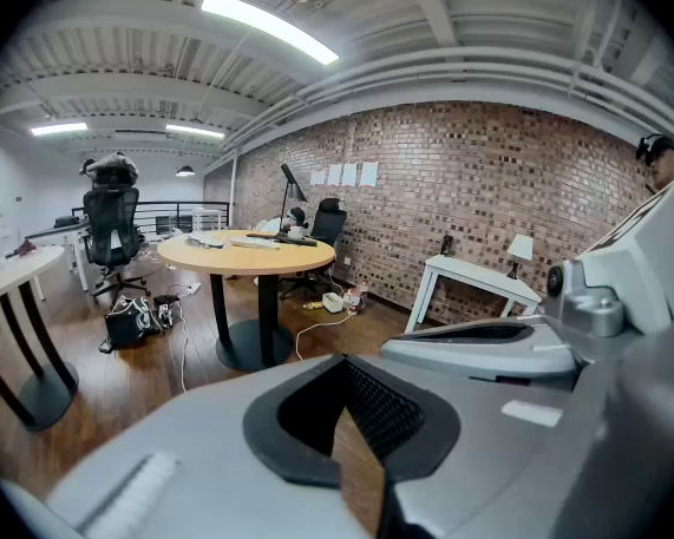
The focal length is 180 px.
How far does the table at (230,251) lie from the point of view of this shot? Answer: From where the picture was taken, the table at (230,251) is about 0.74 m away.
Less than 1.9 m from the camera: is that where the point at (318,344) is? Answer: yes
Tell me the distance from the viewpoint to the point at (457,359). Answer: Relative to the camera, the point at (457,359) sits at a depth of 0.07 m.
